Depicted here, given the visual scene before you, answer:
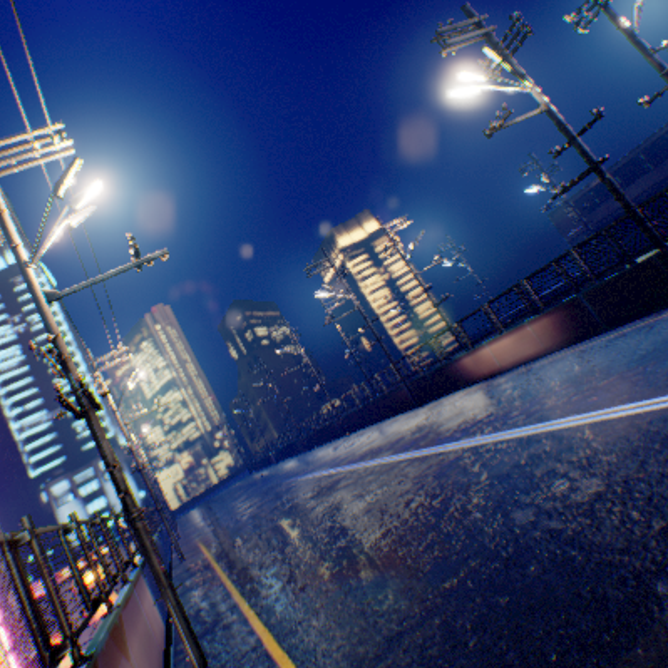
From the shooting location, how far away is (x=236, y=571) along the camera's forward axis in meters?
13.5

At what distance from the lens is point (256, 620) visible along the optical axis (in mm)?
8679

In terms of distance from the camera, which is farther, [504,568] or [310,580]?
[310,580]

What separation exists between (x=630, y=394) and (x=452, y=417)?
29.7 feet

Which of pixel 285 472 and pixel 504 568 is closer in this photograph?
pixel 504 568

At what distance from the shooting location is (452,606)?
18.1 ft

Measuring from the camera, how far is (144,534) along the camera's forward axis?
810 cm

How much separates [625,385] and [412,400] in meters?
20.5

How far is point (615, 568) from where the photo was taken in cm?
462

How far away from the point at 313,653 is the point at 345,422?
34.7 metres

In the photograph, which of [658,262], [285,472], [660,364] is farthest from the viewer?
[285,472]

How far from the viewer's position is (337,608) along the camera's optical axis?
721 cm

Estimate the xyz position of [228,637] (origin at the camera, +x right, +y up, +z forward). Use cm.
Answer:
(-166, -454, 867)

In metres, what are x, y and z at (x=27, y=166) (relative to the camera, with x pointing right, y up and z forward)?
(-5.78, 3.15, 9.29)

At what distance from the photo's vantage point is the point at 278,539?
14.4m

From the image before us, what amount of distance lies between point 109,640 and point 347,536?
5436mm

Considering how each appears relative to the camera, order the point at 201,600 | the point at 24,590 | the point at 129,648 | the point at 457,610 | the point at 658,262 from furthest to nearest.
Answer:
the point at 658,262 > the point at 201,600 > the point at 129,648 > the point at 457,610 > the point at 24,590

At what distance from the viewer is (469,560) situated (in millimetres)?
6356

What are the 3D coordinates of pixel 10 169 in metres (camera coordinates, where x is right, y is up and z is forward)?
(-6.02, 3.05, 9.16)

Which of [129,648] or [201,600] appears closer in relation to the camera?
[129,648]

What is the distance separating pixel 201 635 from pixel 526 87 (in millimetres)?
14680

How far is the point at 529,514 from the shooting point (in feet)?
21.7

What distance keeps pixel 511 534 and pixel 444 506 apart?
2562 mm
